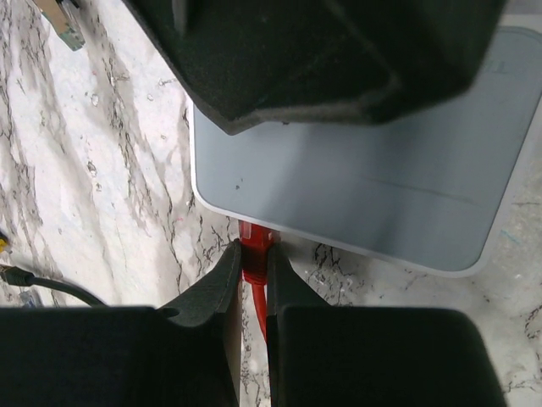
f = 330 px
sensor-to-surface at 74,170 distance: 20 cm
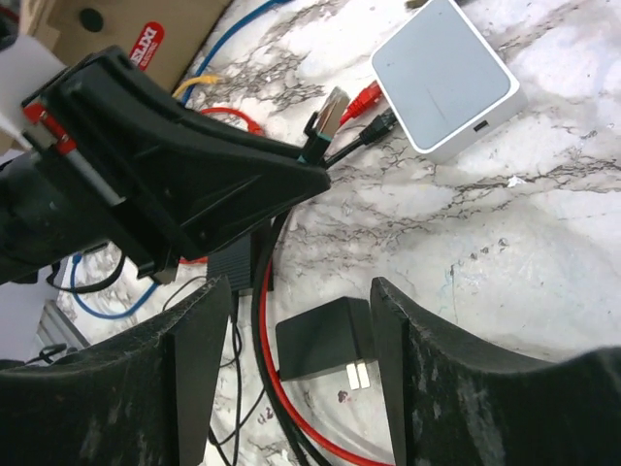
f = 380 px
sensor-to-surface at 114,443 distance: 7 cm
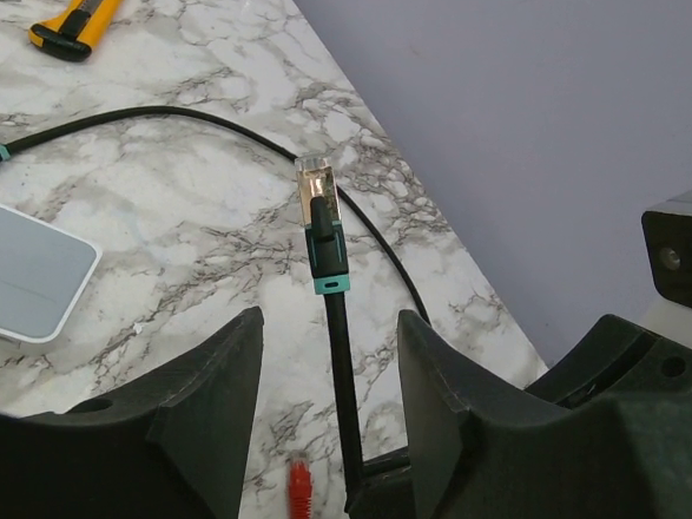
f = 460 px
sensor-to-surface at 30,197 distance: 29 cm
